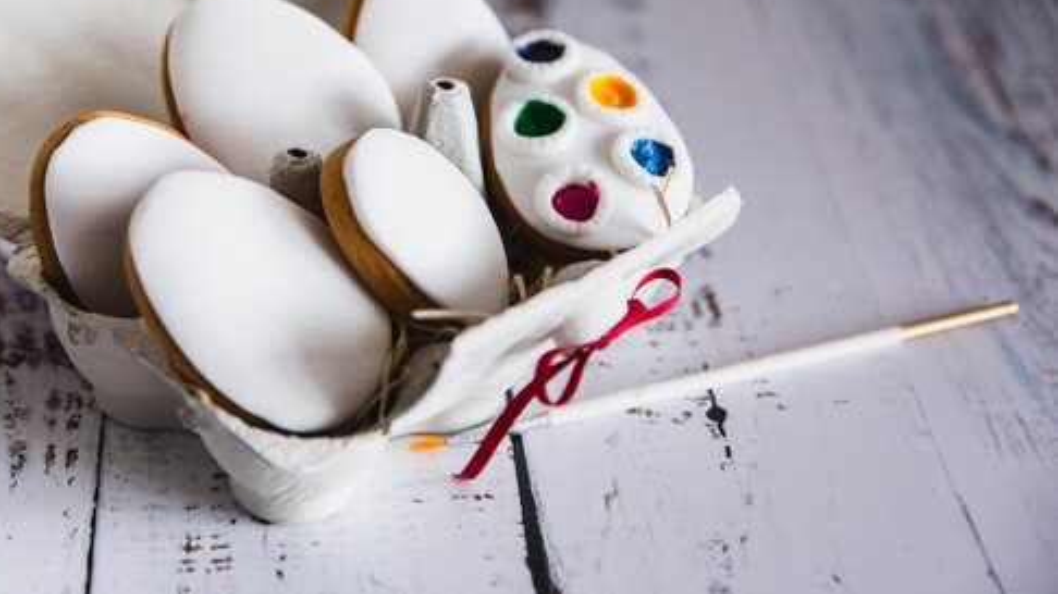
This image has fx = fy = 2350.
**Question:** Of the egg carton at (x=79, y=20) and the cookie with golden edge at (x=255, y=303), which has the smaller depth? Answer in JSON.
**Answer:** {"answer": "cookie with golden edge"}

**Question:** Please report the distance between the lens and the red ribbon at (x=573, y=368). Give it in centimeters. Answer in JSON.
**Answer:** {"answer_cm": 52.2}

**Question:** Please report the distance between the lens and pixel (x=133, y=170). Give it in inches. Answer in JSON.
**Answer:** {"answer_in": 19.6}

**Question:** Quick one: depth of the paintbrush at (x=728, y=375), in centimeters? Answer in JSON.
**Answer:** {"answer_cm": 55.5}

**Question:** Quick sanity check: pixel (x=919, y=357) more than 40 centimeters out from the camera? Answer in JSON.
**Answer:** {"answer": true}

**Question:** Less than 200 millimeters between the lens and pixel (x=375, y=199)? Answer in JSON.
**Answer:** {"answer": false}

